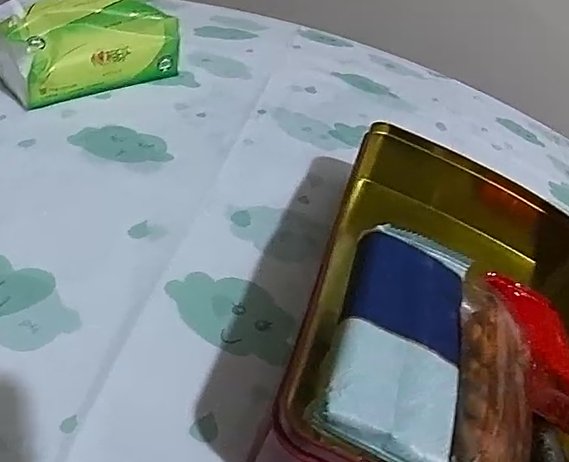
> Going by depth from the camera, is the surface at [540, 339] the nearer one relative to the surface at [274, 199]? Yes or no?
yes
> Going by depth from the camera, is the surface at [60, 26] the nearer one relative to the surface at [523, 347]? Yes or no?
no
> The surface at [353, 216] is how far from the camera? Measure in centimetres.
32.2 cm
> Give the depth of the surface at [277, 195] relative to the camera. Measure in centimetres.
32.0 cm
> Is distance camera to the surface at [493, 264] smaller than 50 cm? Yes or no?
yes
